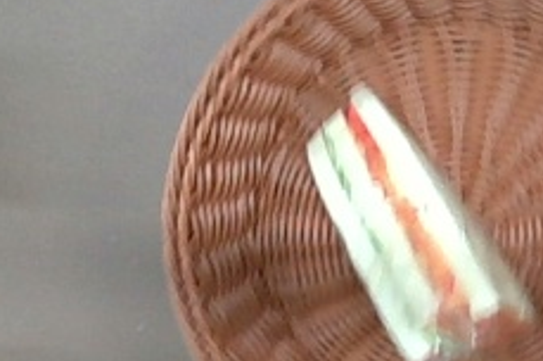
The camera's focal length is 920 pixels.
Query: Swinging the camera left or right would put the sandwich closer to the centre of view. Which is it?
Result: right
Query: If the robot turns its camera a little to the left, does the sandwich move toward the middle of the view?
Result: no
